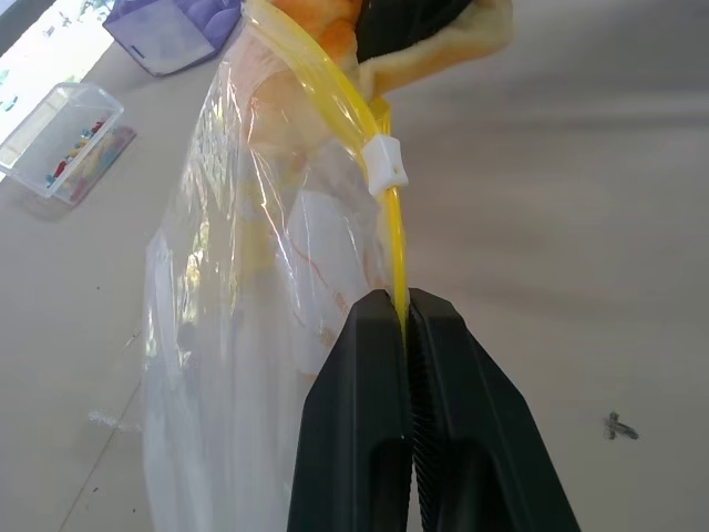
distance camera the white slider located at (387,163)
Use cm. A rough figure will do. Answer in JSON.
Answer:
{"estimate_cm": 9}
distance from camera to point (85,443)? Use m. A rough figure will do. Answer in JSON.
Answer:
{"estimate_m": 0.22}
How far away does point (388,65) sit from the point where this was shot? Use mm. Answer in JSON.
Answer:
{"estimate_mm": 129}
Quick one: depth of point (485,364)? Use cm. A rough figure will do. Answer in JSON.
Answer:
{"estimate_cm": 7}
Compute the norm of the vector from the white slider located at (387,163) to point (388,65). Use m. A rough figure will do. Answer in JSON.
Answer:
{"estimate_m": 0.06}
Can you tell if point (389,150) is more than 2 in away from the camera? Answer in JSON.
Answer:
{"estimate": true}
